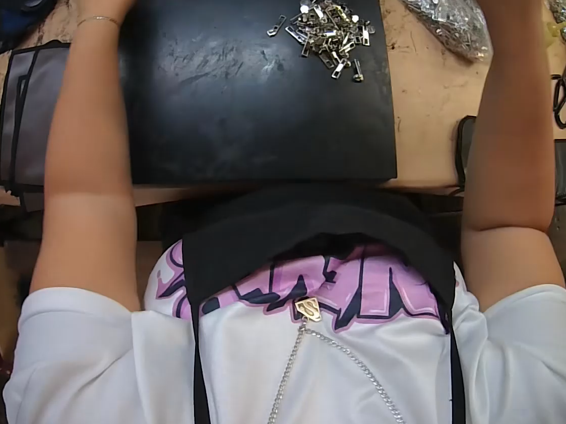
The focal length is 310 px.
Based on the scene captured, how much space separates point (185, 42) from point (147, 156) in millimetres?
161

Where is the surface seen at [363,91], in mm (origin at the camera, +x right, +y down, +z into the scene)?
(106, -158, 376)

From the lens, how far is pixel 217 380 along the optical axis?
0.553 ft

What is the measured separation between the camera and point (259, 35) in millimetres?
361

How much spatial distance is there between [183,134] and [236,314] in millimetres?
254

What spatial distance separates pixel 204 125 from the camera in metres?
0.367

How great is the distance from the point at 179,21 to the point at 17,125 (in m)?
0.298

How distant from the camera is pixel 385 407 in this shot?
168mm

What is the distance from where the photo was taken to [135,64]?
1.164 ft

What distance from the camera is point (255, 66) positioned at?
0.364 m

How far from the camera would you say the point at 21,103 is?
330 mm

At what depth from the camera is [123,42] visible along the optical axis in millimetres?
352

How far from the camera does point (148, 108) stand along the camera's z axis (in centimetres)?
36.2

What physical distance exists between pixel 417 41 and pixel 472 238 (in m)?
0.314

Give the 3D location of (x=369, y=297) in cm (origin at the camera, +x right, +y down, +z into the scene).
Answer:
(6.4, 6.4, 21.9)

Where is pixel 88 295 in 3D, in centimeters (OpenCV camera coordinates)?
(-13.6, 6.1, 18.1)

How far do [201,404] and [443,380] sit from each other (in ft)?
0.526
